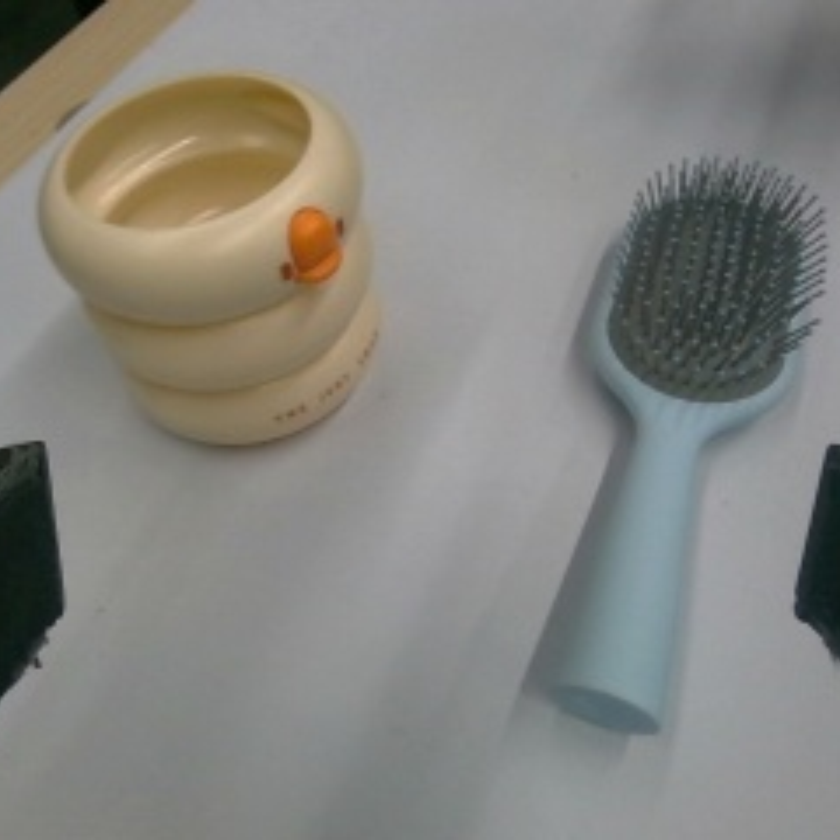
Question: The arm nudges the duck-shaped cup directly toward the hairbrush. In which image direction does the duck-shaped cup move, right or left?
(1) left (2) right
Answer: (2) right

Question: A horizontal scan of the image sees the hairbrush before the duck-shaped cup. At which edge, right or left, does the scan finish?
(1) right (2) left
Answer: (2) left

